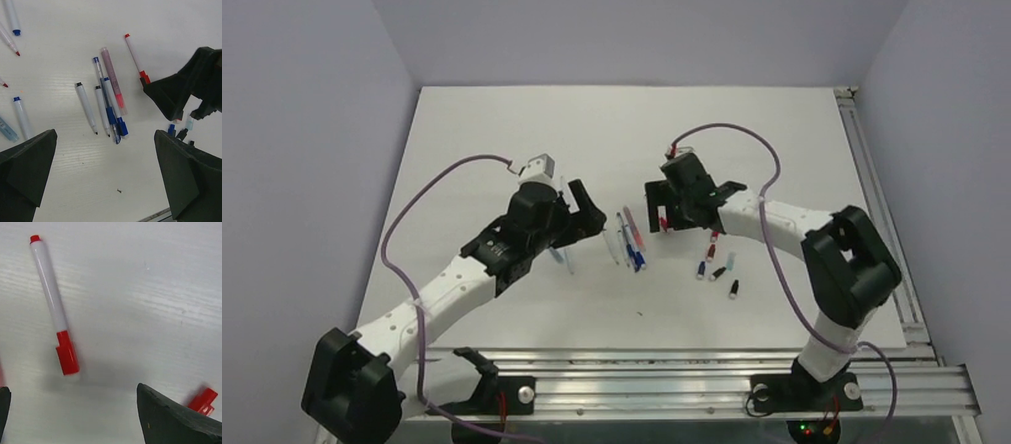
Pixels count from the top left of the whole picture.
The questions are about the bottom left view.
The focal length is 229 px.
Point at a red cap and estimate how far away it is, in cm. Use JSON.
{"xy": [67, 353], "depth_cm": 17.6}
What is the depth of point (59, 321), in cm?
17.8
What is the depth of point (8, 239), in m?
0.170
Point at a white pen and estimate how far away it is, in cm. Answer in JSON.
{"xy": [49, 288], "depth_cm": 17.2}
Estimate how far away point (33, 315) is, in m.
0.181
